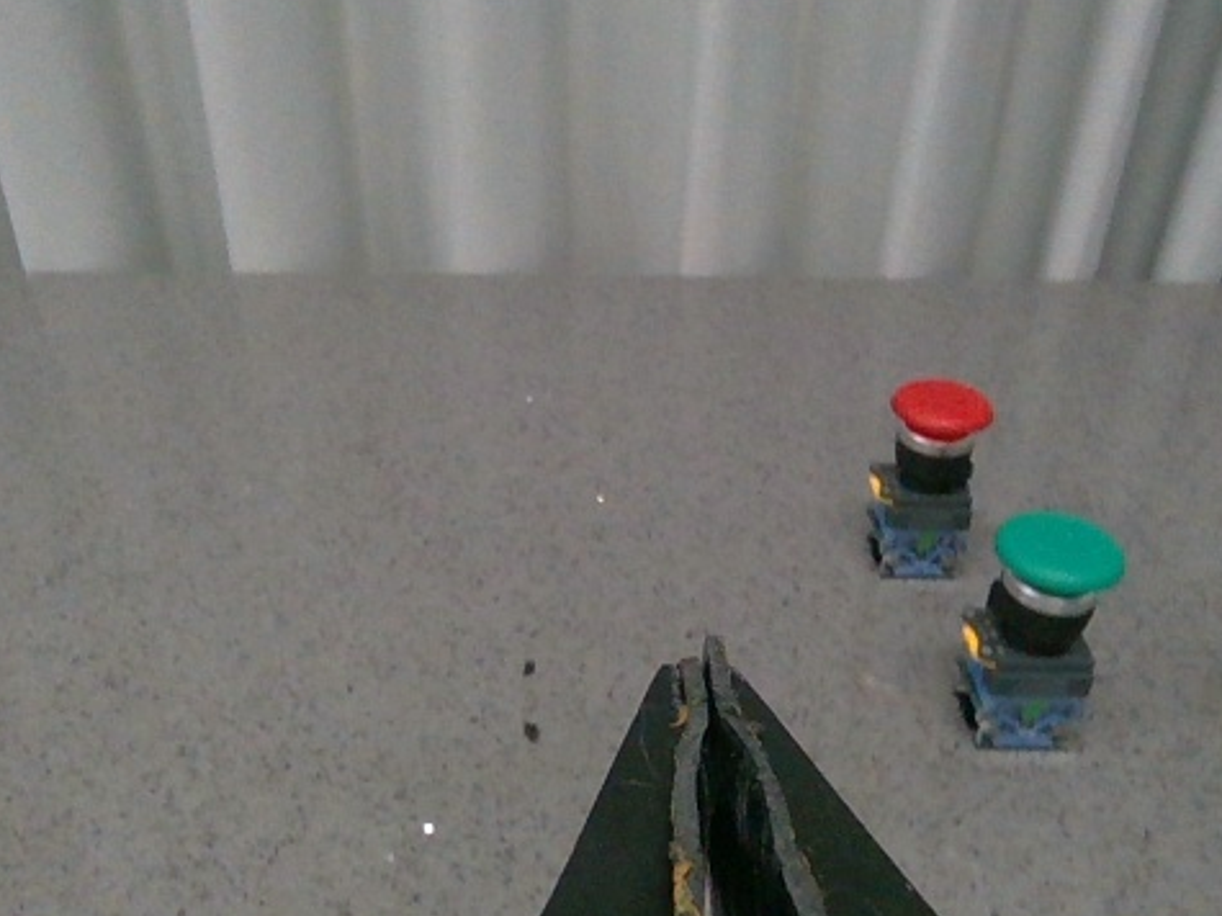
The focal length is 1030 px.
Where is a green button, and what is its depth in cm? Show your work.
Pixel: (1058, 554)
Opposite edges: (999, 555), (1122, 555)
Size in pixels = 1122 - 999 = 123 px
Physical size ≈ 3.6 cm
Distance from the camera = focal length × physical size / size in pixels = 1030 × 3.6 / 123 = 30.1 cm
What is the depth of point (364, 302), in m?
0.690
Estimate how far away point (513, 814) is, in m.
0.317
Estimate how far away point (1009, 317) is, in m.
0.660
